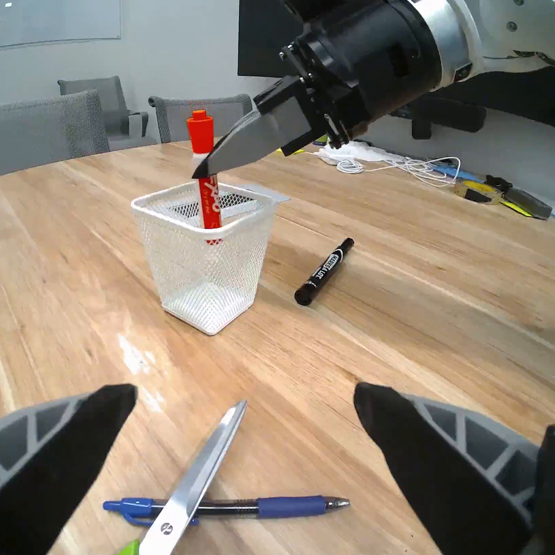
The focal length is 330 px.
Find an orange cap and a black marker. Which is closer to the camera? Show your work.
Orange cap: pixel (200, 125), depth ≈ 22.1 cm
Black marker: pixel (309, 290), depth ≈ 34.1 cm
Depths: 22.1 < 34.1
Closer to the camera: orange cap
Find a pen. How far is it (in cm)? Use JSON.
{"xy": [134, 510], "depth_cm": 17.0}
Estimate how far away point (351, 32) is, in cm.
17.4
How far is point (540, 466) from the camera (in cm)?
5.2
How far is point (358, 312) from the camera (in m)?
0.341
